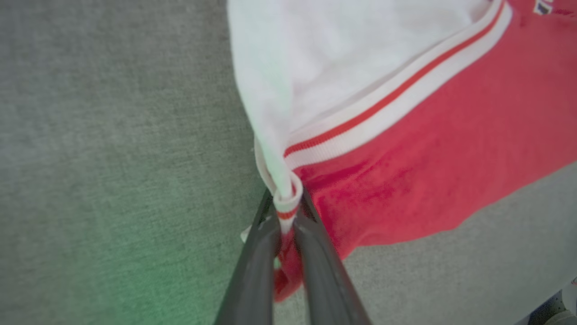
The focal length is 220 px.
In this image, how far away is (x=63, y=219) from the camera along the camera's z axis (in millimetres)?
83

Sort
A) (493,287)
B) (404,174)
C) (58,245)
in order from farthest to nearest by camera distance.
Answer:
(493,287)
(404,174)
(58,245)

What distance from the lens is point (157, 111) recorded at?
3.52 inches

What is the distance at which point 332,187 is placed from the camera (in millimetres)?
104

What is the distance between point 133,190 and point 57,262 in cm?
4.1

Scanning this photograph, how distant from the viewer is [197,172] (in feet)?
0.306

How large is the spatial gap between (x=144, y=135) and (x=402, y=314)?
0.170m

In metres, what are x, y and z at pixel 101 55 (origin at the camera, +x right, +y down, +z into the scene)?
(-0.073, -0.039, 0.085)

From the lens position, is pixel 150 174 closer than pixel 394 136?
Yes

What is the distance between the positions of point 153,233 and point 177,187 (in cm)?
2.1

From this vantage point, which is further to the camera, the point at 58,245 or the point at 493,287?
the point at 493,287

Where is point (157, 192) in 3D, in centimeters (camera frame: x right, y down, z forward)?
(-5.3, 1.5, 9.0)

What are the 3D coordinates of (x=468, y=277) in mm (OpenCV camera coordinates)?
(120, 81, 140)

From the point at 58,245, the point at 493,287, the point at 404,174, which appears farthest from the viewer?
the point at 493,287

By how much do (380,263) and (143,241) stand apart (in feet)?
0.381

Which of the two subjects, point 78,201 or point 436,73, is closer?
point 78,201

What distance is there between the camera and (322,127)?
0.100 metres

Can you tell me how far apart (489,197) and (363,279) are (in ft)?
0.315

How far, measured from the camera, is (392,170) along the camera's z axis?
0.111m

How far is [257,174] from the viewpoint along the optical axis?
9.9cm

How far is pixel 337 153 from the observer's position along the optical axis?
0.102m

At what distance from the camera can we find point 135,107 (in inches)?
3.45

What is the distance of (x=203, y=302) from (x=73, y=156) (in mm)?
81
